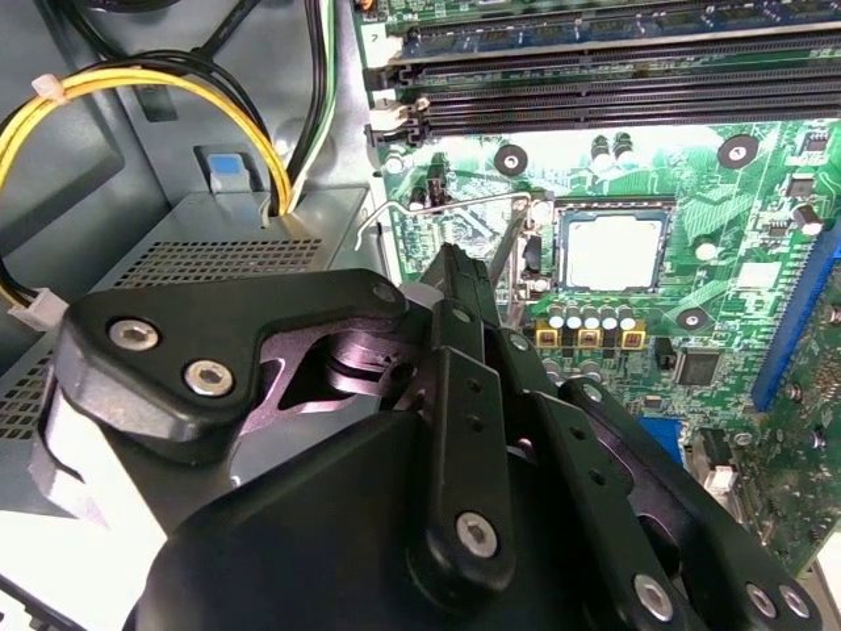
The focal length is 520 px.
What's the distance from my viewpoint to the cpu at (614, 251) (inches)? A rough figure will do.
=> ~8 in
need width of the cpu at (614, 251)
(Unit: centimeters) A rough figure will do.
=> ~4 cm
